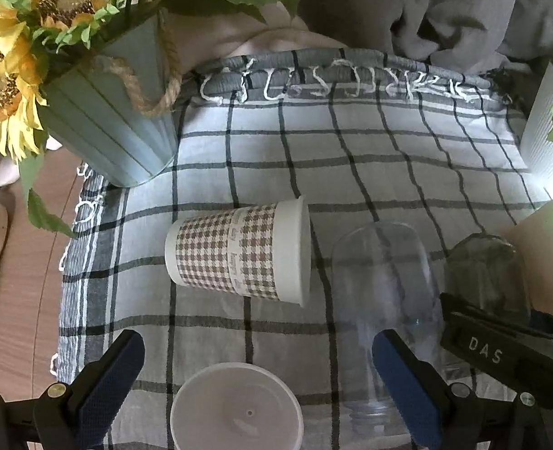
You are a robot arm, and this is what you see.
| sunflower pot position in the image | column 111, row 125 |
| the checked paper cup at column 243, row 251 camera range | 15.9 cm |
